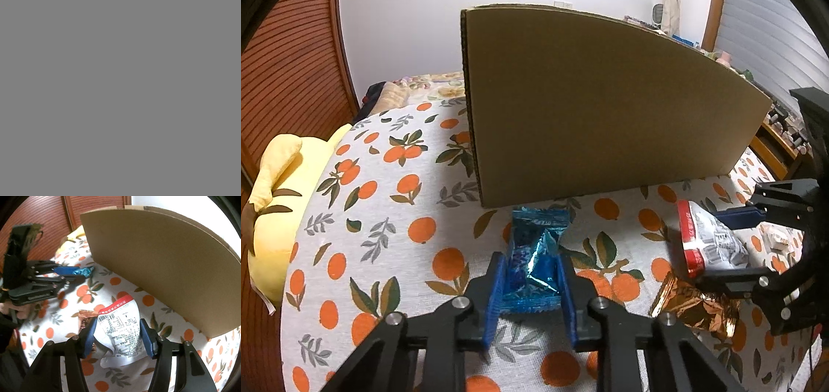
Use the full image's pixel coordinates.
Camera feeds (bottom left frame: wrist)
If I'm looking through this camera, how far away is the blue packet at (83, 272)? 163 mm
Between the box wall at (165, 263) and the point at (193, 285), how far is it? 39 mm
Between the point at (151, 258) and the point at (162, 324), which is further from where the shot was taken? the point at (162, 324)
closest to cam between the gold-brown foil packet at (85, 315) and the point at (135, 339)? the point at (135, 339)
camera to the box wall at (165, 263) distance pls 85 mm
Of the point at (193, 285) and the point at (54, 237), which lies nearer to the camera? the point at (193, 285)
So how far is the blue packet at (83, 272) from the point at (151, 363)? 186 mm
